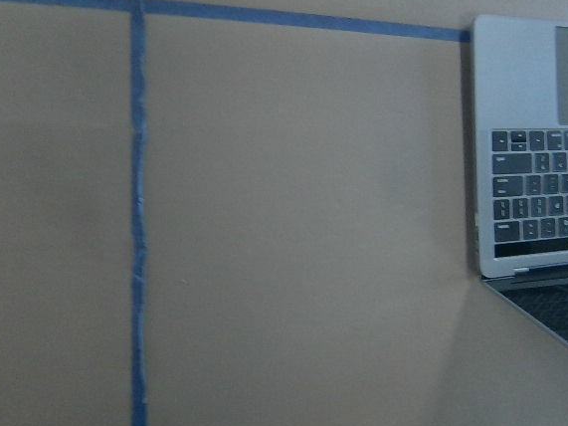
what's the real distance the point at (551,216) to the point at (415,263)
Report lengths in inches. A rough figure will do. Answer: 5 inches.
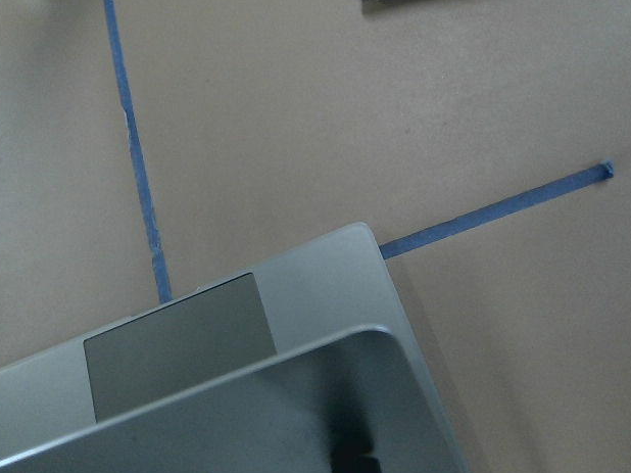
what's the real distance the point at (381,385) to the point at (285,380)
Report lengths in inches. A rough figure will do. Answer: 1 inch.
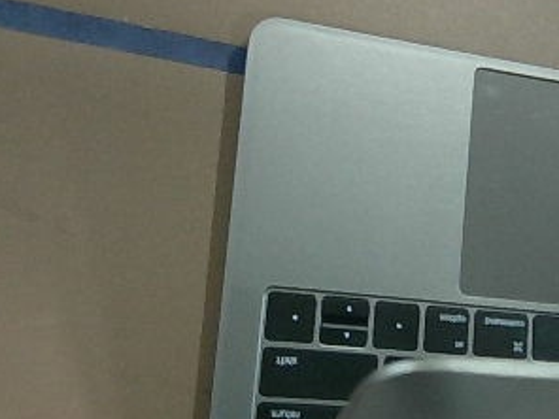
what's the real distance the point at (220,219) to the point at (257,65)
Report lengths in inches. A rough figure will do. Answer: 2 inches.
